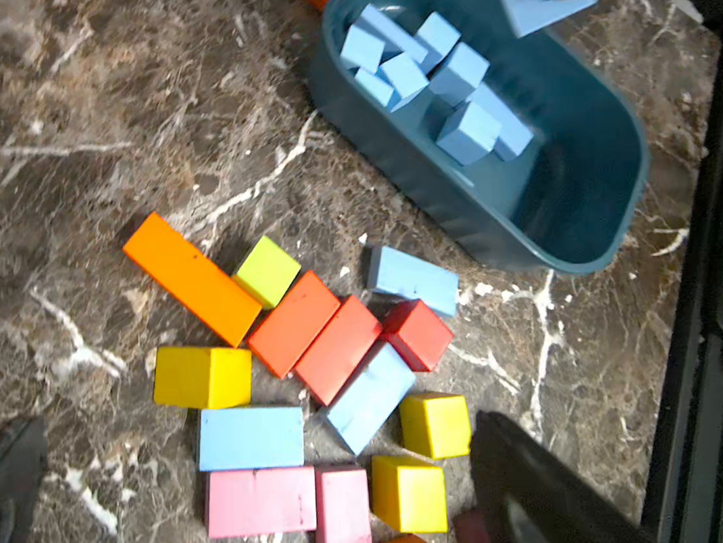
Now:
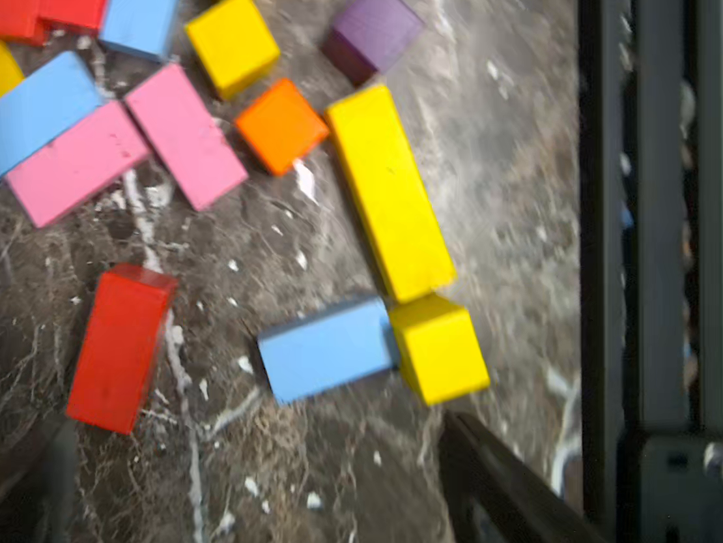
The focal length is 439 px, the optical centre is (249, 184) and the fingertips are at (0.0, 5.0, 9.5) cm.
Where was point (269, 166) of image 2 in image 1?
out of view
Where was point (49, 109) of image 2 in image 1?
[268, 443]
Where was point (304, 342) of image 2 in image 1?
out of view
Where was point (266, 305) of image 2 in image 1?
out of view
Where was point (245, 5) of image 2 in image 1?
[438, 477]
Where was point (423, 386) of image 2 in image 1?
out of view
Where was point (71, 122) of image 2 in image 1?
[278, 464]
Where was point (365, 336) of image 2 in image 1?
out of view
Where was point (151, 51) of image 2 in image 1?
[354, 450]
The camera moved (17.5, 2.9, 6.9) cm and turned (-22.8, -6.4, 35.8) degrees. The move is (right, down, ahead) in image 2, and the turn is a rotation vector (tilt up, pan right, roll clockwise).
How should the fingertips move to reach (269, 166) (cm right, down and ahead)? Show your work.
Same point in image 1: out of view, so can't triangulate
Depth ≈ 18.5 cm
Right of the camera = (x - centre x) × depth / focal length = (269 - 249) × 18.5 / 439 = 0.8 cm
Down from the camera = (y - centre y) × depth / focal length = (166 - 184) × 18.5 / 439 = -0.8 cm
Offset = (right, down, depth) - fingertips = (0.8, -0.8, 18.5) - (0.0, 5.0, 9.5) = (0.8, -5.8, 9.0) cm
Would the fingertips close on that exact spot? no
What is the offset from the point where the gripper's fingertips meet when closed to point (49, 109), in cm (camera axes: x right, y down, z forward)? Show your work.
Same point in image 1: (268, 443)
Lens distortion: small
Without the rotation = (268, 443) rotated by (22.8, 6.4, -35.8) degrees = (395, 191)
Parallax in x = 395 - 49 = 346 px
Pixels from centre = 395 - 249 = 146 px
Depth = (focal length × move right - pixels from centre × move ahead) / parallax = (439 × 17.5 - 146 × 6.9) / 346 = (7682.5 - 1007.4) / 346 = 6675.1 / 346 = 19.3 cm
Right of the camera ≈ -8.8 cm
Down from the camera ≈ -3.1 cm
Offset = (right, down, depth) - fingertips = (-8.8, -3.1, 19.3) - (0.0, 5.0, 9.5) = (-8.8, -8.1, 9.8) cm
Would the fingertips close on that exact spot? no
